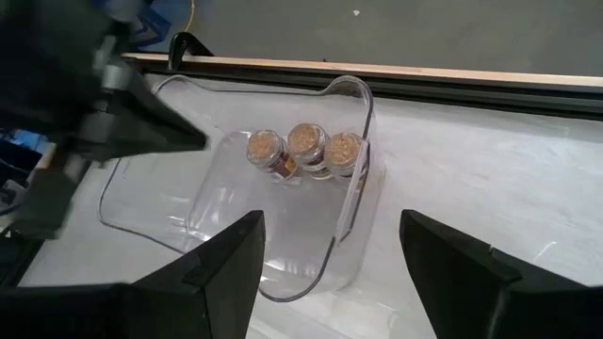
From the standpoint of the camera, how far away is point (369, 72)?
34.5 centimetres

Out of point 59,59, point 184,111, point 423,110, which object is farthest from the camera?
point 184,111

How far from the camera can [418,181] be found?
0.953ft

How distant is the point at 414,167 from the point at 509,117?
0.096 metres

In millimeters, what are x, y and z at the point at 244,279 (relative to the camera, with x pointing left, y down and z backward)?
(17, 29, -81)

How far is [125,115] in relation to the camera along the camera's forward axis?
216mm

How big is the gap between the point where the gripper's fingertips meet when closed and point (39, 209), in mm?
167

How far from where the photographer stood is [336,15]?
1714 mm

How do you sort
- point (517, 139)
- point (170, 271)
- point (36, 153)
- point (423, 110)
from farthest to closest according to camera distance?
1. point (36, 153)
2. point (423, 110)
3. point (517, 139)
4. point (170, 271)

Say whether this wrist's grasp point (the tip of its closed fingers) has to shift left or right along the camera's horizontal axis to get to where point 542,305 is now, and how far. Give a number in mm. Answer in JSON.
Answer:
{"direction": "right", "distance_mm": 28}

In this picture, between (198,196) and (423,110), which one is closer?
(423,110)

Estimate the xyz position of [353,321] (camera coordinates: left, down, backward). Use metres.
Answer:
(-0.040, 0.132, -0.266)

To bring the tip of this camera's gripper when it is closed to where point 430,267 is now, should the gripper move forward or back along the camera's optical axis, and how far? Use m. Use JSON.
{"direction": "back", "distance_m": 0.025}

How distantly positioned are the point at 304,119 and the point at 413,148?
5.34 inches

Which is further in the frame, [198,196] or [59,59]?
[198,196]

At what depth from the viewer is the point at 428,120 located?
310mm

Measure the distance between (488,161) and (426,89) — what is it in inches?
3.68

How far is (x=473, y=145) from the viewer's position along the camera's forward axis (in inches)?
11.12

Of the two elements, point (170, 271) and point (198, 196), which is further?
point (198, 196)

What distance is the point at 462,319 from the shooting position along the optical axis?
0.233 feet

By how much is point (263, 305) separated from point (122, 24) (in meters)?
0.270

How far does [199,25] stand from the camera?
2.281 meters

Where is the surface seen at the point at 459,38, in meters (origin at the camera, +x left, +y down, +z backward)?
(-0.668, -0.587, -1.336)

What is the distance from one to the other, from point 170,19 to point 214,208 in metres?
2.724

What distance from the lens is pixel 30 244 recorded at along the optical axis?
48.6 cm

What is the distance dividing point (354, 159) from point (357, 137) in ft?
0.077

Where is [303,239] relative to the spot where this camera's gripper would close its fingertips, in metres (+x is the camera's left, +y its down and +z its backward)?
(0.015, 0.052, -0.206)
